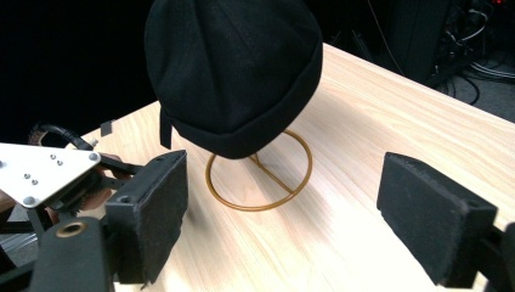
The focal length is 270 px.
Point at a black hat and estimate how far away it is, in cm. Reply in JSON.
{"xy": [233, 50], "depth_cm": 19.6}
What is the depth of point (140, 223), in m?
0.065
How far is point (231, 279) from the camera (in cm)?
28.9
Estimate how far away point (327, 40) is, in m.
1.470
